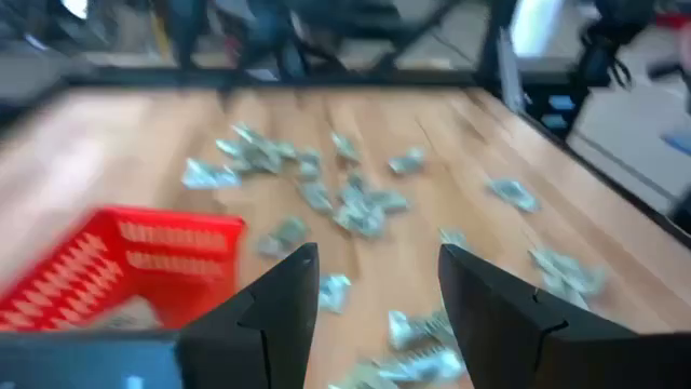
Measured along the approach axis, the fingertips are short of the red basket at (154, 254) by 13 cm.
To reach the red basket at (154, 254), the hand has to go left.
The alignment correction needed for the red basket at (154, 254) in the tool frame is 15 cm to the left and 7 cm down.
